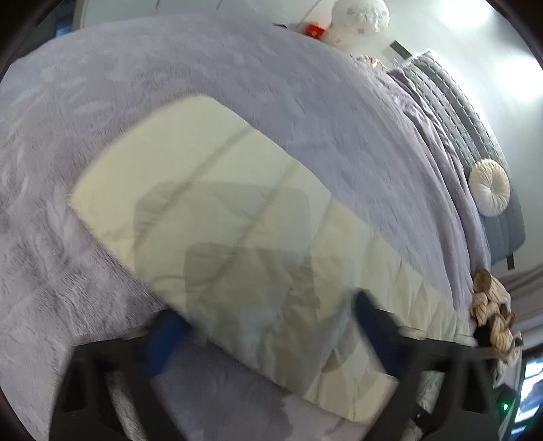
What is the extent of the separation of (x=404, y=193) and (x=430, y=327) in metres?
0.195

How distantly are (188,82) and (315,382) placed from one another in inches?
8.91

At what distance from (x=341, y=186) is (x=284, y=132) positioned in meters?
0.066

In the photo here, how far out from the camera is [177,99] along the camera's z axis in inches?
4.61

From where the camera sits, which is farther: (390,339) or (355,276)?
(355,276)

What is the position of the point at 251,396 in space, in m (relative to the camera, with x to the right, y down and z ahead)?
(-0.012, 0.087, 0.085)

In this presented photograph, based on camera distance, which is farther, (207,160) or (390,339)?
(207,160)

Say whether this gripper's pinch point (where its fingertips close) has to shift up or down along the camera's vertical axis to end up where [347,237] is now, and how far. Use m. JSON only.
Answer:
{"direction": "up", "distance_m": 0.031}

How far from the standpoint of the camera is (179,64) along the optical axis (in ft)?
0.418

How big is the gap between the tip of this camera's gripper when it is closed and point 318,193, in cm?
6.6

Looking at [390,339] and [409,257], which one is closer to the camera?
[390,339]

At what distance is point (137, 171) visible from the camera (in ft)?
0.285

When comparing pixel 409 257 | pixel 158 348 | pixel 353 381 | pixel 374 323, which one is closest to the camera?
pixel 158 348

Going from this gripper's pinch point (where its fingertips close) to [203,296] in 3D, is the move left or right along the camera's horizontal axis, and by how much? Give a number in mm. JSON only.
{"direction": "left", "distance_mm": 32}

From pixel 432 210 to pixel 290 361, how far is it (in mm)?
412

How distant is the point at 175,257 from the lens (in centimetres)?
8.7

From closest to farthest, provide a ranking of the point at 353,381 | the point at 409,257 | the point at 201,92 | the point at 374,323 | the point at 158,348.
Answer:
the point at 158,348, the point at 374,323, the point at 353,381, the point at 201,92, the point at 409,257

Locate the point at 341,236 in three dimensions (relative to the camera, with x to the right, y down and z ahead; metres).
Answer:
(0.043, 0.003, 0.128)

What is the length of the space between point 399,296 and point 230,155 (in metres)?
0.159

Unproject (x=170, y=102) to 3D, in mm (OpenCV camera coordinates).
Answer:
(-72, -90, 113)

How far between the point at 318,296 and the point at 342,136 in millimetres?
186

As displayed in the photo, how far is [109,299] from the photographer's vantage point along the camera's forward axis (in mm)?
69

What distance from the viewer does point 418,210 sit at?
0.283m

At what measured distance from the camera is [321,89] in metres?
0.243

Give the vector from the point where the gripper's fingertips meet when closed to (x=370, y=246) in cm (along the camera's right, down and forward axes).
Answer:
(6.9, -2.4, 0.8)

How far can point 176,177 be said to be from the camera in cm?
9.6

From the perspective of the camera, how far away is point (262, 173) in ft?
0.384
